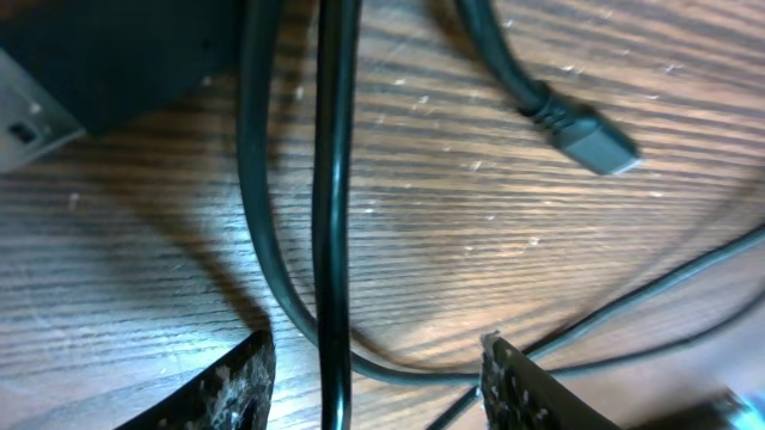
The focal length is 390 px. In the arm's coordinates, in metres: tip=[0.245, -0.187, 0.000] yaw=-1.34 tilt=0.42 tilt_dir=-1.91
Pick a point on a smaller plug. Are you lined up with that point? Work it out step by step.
Smaller plug: at (586, 136)
Where the gripper would land: (363, 313)
Gap right in the picture: about 0.049 m
Gap up in the picture: about 0.047 m
Picture right, in the arm's axes = (cos(yaw), sin(yaw)) = (cos(-1.34), sin(-1.34)) = (0.229, -0.973)
Picture up, in the arm's axes = (-sin(yaw), cos(yaw)) = (0.973, 0.229)
Move = gap right * picture right + gap up * picture up = 0.049 * (0.229, -0.973) + 0.047 * (0.973, 0.229) = (0.057, -0.037) m
New position = tip + move = (0.245, -0.187) + (0.057, -0.037) = (0.302, -0.224) m
Distance to move = sqrt(0.057^2 + (-0.037)^2) = 0.068 m
Lined up (within 0.02 m)? 0.068 >= 0.02, so no
